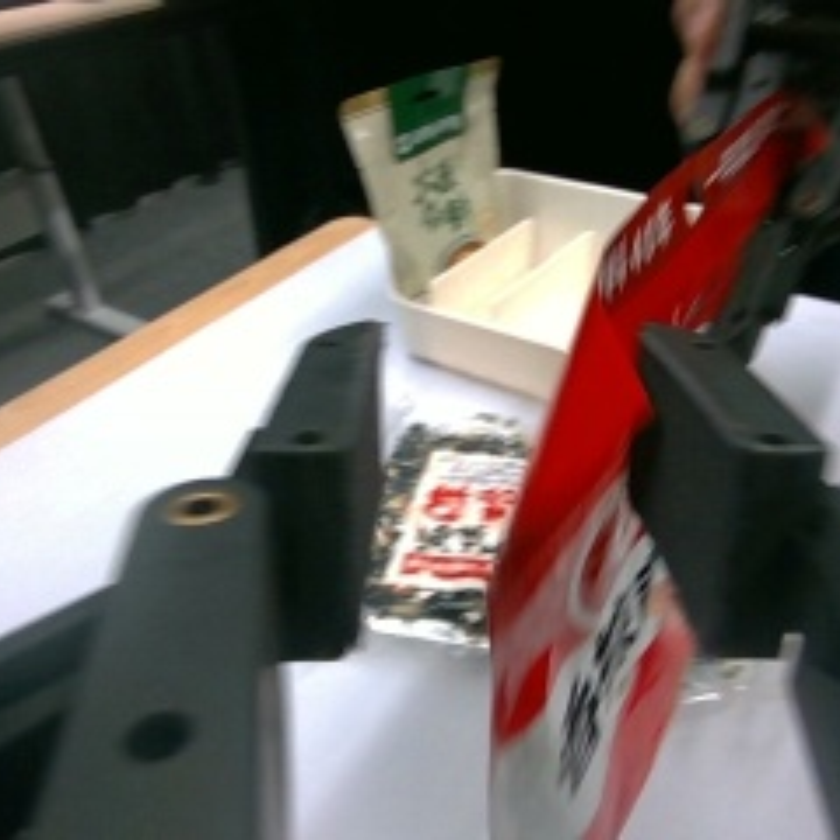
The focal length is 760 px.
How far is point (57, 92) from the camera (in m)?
2.186
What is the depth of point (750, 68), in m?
0.215
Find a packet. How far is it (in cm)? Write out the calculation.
Pixel: (421, 120)
Edge pixels: (415, 79), (471, 249)
Size in pixels = sqrt((471 - 415)^2 + (249 - 79)^2) = 179 px
Physical size: about 11.9 cm
Depth = focal length * physical size / size in pixels = 760 * 11.9 / 179 = 50.5 cm
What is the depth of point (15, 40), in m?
1.143
